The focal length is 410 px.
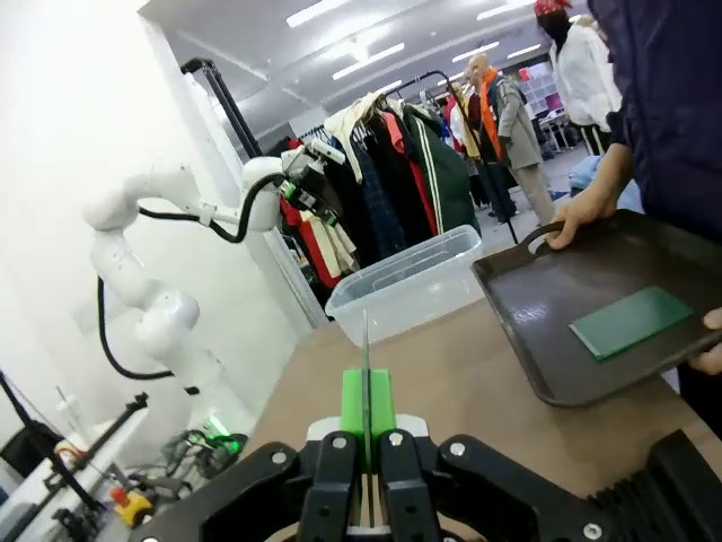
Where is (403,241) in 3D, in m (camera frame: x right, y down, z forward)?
(0.197, -0.183, 1.936)

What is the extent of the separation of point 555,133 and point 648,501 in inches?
300.69

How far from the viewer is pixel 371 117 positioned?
190.9 cm

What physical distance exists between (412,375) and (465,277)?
8.23 inches

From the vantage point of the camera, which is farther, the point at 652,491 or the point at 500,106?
the point at 500,106

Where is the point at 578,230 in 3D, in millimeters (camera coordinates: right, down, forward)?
(359, -80, 608)

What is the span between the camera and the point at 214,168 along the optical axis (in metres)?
1.959

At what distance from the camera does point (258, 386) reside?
2.132m

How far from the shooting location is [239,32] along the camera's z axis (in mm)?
2587

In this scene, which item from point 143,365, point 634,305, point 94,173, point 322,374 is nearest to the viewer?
point 634,305

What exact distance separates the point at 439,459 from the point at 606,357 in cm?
31.3

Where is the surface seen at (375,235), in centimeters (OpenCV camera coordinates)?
(6.4, -21.8, 201.7)

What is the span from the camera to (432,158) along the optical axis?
1765mm

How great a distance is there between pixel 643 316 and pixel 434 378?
1.027ft

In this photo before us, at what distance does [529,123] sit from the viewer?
2971 millimetres

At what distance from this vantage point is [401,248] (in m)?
1.958

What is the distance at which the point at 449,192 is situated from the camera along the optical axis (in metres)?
1.785

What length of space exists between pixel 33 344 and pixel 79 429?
1549 mm

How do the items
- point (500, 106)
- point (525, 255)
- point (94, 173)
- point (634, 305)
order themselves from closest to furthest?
point (634, 305) < point (525, 255) < point (94, 173) < point (500, 106)

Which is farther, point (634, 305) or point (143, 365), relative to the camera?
point (143, 365)

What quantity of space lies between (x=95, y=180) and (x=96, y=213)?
1.495 metres

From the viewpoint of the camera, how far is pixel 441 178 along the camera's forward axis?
1.772 metres

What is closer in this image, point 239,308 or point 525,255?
point 525,255
